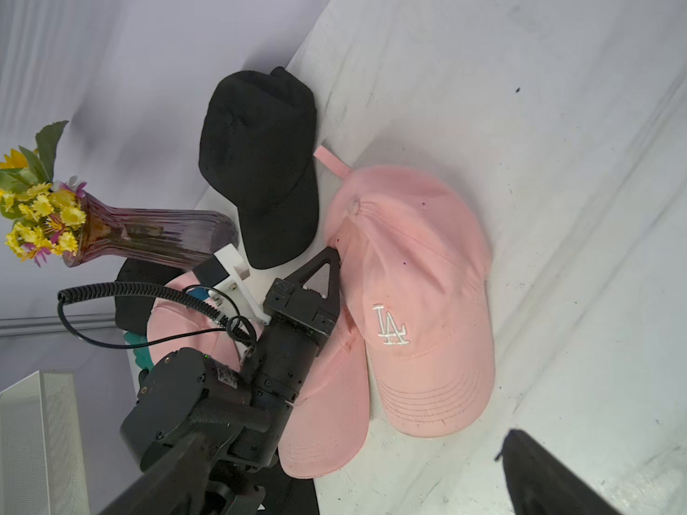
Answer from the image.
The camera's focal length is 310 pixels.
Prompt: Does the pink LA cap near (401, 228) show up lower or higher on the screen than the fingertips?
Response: In the image, the pink LA cap near (401, 228) appears higher than the fingertips.

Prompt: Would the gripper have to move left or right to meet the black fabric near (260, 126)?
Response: The black fabric near (260, 126)? left.

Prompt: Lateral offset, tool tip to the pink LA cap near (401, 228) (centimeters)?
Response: 4.3 cm to the right or so.

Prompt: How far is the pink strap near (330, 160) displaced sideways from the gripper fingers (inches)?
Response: Roughly 1.3 in to the left.

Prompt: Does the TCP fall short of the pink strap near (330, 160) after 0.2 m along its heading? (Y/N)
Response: Y

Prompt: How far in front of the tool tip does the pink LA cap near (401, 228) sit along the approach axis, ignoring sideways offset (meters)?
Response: 0.206 m ahead.

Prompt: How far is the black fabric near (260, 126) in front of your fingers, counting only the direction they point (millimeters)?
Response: 373 mm in the pointing direction.

